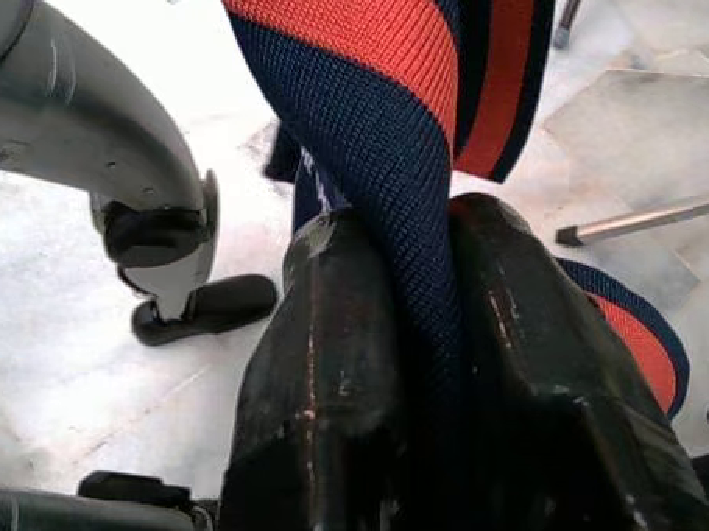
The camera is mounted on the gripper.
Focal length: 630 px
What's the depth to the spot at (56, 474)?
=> 777mm
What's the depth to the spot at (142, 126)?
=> 407mm
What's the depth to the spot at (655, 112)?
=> 976mm
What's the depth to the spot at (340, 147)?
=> 70mm
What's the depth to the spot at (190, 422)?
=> 799mm
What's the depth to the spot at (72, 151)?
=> 378mm
